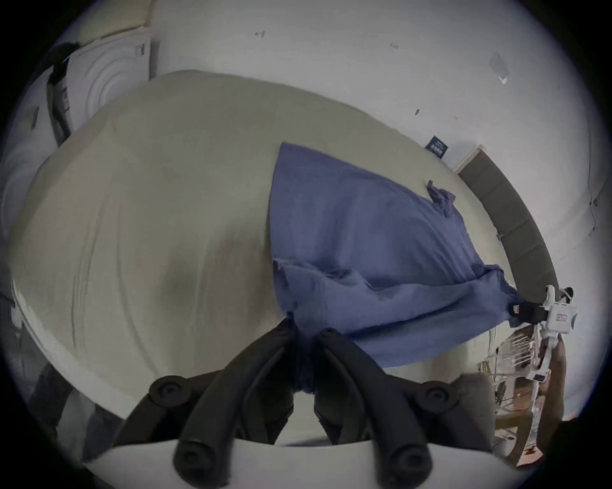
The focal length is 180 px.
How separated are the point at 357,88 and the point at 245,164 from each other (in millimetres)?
934

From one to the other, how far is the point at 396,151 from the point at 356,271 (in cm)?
57.3

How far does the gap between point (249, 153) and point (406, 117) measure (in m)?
1.090

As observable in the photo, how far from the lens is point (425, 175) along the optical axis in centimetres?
54.7

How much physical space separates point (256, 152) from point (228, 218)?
14.6 centimetres

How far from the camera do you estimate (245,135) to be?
0.297 m

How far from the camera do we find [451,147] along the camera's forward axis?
0.908 meters

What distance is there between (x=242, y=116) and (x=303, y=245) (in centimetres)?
35.5

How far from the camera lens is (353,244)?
0.797 feet

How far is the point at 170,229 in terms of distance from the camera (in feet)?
0.568

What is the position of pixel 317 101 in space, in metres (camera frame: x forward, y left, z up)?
(0.619, -0.050, 0.622)

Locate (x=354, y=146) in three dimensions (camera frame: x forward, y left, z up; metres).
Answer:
(0.425, -0.128, 0.263)

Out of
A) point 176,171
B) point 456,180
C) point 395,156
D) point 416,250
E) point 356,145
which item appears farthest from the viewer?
point 456,180

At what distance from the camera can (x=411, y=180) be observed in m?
0.457

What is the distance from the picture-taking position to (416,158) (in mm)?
636

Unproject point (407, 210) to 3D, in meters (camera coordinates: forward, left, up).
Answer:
(0.340, -0.213, 0.074)

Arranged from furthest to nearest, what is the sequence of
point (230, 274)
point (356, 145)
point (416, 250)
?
point (356, 145), point (416, 250), point (230, 274)

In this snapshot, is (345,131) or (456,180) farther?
(456,180)

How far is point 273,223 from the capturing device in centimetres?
22.1

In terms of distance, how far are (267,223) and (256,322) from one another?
4.67 inches

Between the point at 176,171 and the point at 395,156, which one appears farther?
the point at 395,156

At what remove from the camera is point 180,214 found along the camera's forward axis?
186 millimetres
